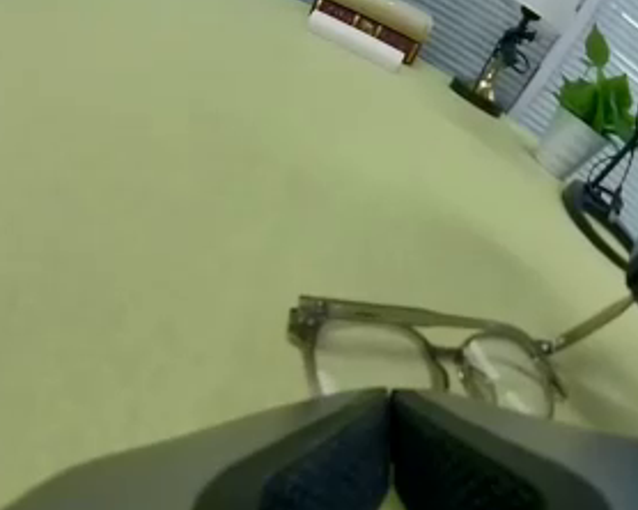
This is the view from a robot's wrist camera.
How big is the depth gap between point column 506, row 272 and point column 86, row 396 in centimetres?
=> 12.2 cm
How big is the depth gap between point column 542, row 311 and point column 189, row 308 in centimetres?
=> 7.4 cm
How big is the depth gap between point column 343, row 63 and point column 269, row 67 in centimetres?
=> 11.0 cm
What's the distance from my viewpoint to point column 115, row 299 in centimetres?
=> 12.1 cm
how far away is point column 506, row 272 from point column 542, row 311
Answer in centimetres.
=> 3.7 cm
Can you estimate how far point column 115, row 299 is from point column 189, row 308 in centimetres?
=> 2.7 cm
